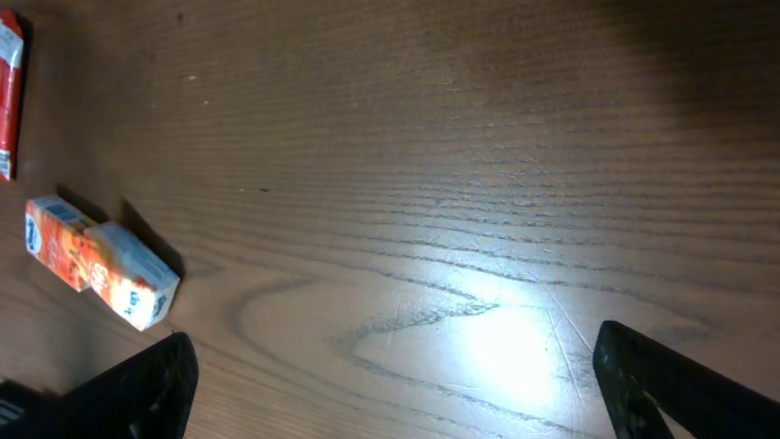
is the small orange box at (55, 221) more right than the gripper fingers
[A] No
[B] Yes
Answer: A
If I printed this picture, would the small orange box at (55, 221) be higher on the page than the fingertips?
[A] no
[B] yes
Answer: B
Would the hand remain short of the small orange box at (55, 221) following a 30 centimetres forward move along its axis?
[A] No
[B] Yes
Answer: A
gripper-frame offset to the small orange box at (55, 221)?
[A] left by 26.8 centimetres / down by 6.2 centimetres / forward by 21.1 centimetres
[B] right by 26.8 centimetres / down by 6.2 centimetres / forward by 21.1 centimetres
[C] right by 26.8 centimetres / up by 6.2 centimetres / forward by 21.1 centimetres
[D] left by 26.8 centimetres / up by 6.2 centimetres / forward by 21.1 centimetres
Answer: A
